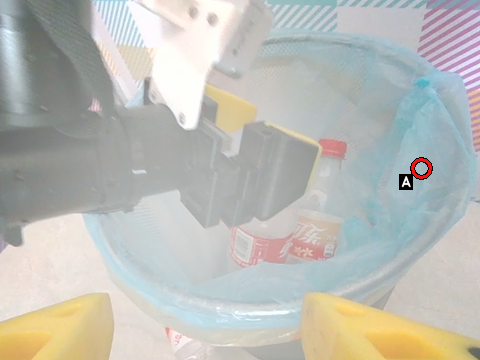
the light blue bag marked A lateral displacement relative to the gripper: 13.8 centimetres right
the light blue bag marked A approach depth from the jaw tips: 13.6 centimetres
